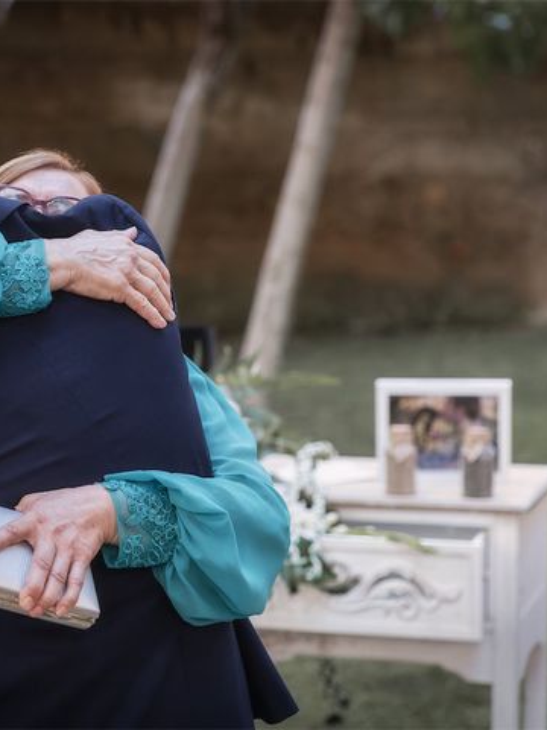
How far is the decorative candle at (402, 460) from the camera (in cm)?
361.3
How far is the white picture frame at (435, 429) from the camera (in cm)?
379.7
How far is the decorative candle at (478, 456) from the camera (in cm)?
354.7
